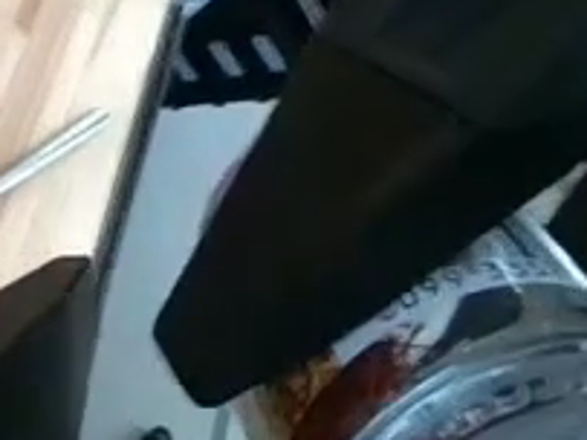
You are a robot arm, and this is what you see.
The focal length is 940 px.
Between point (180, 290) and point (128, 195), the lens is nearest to point (180, 290).
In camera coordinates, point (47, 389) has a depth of 9.1 centimetres.
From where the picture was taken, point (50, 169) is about 45.9 centimetres away.
